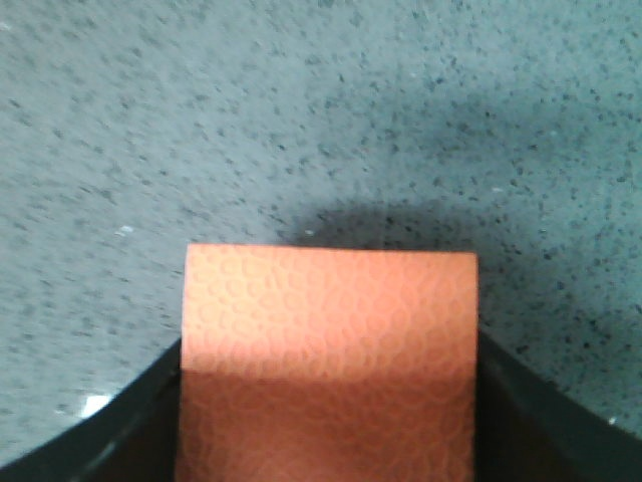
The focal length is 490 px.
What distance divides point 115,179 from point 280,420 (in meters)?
0.131

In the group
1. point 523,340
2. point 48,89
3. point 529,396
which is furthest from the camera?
point 48,89

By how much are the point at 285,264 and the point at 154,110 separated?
0.122 meters

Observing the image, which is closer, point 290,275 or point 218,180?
point 290,275

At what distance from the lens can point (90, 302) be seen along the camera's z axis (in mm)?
181

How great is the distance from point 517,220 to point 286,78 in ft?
0.324

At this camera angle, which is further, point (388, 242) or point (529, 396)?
point (388, 242)

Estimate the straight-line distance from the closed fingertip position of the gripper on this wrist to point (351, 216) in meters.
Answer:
0.073

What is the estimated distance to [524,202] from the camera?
175mm

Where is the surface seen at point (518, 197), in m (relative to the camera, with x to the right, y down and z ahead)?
(0.071, -0.011, 0.176)

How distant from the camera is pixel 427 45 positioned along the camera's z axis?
0.185m

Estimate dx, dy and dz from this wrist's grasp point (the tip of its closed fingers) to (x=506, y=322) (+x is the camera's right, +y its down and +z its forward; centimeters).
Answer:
(6.2, 0.0, 5.4)

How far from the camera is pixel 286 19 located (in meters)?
0.190

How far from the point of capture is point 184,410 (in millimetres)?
81

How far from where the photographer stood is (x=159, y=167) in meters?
0.186

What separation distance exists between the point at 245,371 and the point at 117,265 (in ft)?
0.355

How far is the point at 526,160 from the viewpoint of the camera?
6.97 inches

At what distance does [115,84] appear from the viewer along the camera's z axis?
192mm

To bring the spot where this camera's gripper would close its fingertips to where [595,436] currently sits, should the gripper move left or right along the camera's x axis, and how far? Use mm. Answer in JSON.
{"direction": "right", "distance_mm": 35}

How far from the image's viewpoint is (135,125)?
18.9 centimetres

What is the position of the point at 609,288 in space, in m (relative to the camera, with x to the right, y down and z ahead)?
(0.099, 0.020, 0.169)

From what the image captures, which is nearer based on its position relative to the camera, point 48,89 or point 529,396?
point 529,396

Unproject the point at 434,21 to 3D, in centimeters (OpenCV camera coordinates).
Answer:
(4.4, -7.8, 18.6)

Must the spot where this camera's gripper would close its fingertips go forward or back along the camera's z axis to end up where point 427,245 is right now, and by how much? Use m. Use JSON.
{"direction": "forward", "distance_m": 0.059}

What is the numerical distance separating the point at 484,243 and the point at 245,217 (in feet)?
0.282

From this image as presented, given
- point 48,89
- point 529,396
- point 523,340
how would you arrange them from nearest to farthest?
point 529,396
point 523,340
point 48,89

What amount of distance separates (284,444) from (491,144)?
0.133 meters
